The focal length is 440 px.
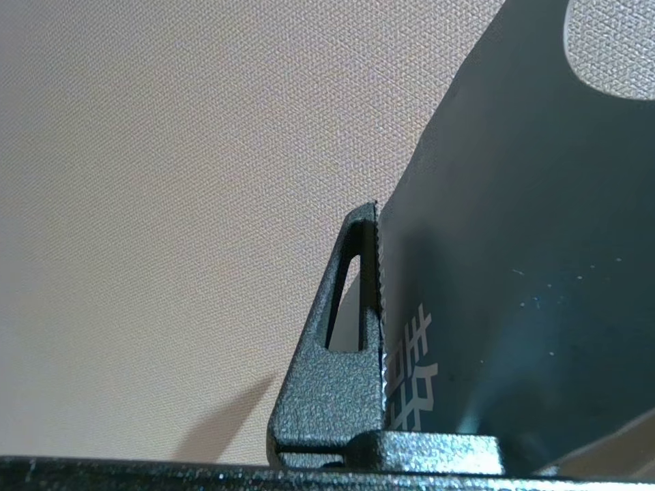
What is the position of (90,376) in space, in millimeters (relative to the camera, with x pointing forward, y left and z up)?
(264, 137, -76)

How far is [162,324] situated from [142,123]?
0.320 feet

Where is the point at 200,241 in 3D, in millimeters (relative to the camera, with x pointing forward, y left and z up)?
(201, 56, 2)

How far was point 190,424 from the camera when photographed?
9.32 inches

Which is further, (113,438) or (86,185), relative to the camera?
(113,438)

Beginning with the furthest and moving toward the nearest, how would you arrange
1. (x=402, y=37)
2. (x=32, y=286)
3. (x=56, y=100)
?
(x=32, y=286)
(x=56, y=100)
(x=402, y=37)

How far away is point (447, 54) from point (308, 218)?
7.7cm

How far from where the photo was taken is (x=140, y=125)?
0.200 meters

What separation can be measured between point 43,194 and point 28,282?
0.060m

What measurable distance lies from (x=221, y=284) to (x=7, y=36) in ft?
0.524

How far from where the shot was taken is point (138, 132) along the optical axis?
0.660 feet

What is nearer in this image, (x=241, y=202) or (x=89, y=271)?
(x=241, y=202)

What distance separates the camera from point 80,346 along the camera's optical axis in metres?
0.261

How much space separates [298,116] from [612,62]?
0.102m

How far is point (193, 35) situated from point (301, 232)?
0.088 metres

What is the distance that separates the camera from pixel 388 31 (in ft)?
0.468

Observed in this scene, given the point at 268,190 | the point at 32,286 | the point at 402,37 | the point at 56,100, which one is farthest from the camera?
the point at 32,286

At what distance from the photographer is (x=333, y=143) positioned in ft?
0.531

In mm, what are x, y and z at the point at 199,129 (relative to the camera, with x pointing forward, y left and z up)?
(186, 52, 48)

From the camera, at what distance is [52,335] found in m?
0.270

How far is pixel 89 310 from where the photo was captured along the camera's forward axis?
0.249 metres

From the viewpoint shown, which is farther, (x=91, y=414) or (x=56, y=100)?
(x=91, y=414)

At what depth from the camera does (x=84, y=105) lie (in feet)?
0.693
